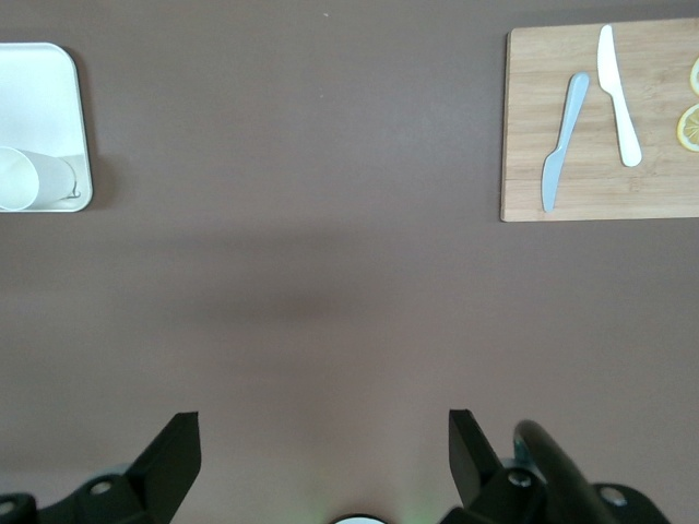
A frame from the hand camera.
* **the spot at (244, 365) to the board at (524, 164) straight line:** 19.4 inches
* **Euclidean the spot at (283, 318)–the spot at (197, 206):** 7.9 inches
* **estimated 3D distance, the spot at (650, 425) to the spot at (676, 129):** 16.9 inches
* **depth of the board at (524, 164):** 21.6 inches
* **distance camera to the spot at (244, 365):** 25.3 inches
